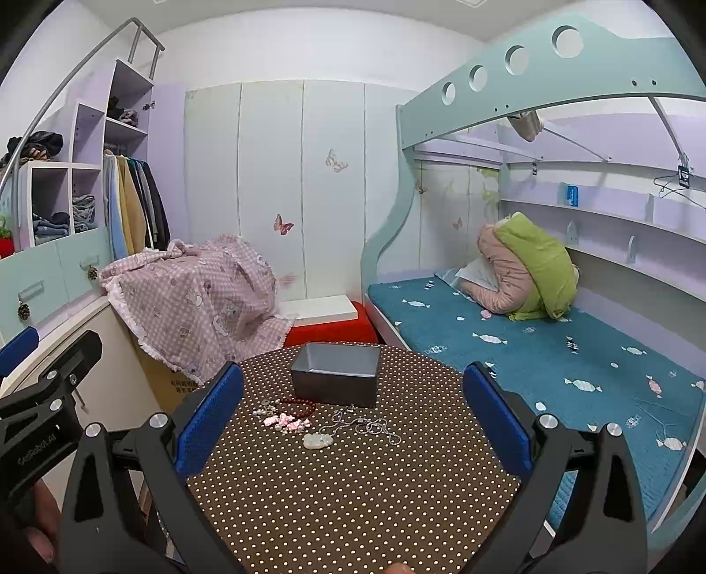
Camera-to-blue mattress at column 552, row 353 range? A rough figure will do.
=> ~0.93 metres
I wonder if the pale jade pendant at column 318, row 440 is further away from the camera than the grey open box at column 336, row 374.
=> no
How far is the pink checked blanket at column 199, row 305 from me, looking through this camera? A rough figure will do.
=> ~0.88 metres
What's the straight distance from the spot at pixel column 341, row 477 over to the pale jade pendant at column 318, row 440? A rough figure will do.
=> ~0.07 metres
